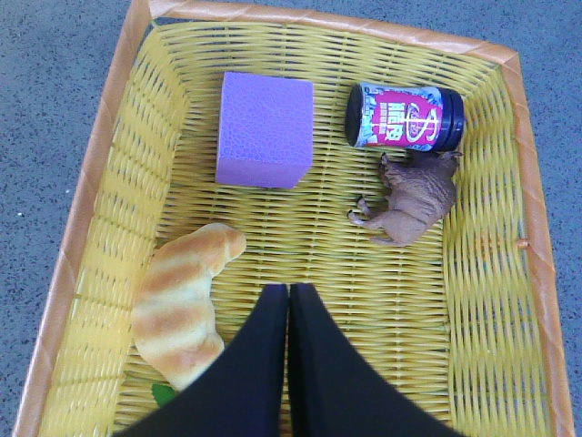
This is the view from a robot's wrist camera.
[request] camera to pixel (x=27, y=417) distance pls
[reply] approximately 21.4 cm
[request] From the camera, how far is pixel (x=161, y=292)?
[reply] approximately 27.0 cm
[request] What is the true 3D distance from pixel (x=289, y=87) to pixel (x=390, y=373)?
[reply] approximately 20.6 cm
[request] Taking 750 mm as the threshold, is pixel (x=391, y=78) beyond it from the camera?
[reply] no
